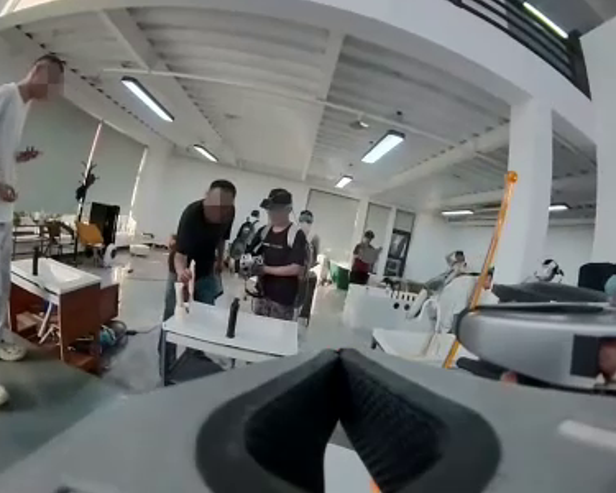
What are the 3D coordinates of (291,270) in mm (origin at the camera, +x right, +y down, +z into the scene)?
(-123, 177, 1845)

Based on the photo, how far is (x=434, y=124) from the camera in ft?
7.838

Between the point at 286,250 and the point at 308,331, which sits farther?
the point at 308,331

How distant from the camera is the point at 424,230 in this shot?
4.464 meters

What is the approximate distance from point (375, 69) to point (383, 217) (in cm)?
300.0

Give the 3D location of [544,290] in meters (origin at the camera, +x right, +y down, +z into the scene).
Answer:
(0.920, 0.187, 0.718)

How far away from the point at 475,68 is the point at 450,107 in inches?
36.88

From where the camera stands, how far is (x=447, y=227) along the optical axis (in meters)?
4.463

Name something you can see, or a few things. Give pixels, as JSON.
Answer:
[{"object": "stick", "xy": [505, 206]}]

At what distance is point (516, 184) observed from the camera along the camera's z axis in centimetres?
131.7

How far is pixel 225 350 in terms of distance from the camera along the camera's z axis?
119.5cm

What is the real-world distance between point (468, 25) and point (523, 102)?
0.691 metres

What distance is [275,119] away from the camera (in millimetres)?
3310

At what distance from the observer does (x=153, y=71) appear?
2.070m

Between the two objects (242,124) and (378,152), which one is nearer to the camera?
(378,152)

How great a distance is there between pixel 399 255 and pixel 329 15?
13.307 feet

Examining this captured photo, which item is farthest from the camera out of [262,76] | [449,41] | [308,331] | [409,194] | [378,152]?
[409,194]

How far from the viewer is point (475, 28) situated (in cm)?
107.7
